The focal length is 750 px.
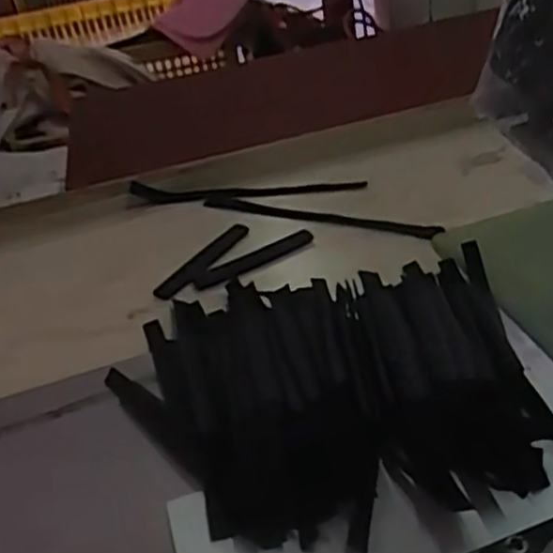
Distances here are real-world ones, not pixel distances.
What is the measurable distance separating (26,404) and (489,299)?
1.126 ft

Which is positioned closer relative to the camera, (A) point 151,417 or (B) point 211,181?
(A) point 151,417

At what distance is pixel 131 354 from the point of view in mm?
572

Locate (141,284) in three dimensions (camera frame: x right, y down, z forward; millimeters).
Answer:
(-113, 8, 649)

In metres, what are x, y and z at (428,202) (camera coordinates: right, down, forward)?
(0.155, -0.075, 0.758)

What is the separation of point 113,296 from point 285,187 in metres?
0.214

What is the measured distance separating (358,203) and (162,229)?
0.189m

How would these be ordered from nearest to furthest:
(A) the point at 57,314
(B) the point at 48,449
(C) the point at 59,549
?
(C) the point at 59,549, (B) the point at 48,449, (A) the point at 57,314

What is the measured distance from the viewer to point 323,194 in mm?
745

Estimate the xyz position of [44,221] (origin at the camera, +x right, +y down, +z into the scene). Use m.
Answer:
(-0.212, -0.049, 0.727)

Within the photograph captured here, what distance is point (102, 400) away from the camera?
0.531 m

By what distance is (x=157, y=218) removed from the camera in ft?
2.434

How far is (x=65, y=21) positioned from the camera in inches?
102.15

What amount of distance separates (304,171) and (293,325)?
0.281m

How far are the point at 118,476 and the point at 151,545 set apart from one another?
0.062m

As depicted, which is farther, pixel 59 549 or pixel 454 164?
pixel 454 164

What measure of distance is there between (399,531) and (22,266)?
1.457 ft

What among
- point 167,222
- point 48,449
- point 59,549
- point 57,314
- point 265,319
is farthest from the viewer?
point 167,222

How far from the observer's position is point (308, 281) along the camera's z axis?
2.035 feet

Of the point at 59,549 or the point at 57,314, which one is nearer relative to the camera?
the point at 59,549

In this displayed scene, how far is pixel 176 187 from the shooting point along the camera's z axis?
2.491ft

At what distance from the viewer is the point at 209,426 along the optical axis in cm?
46.6

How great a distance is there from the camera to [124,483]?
461 millimetres
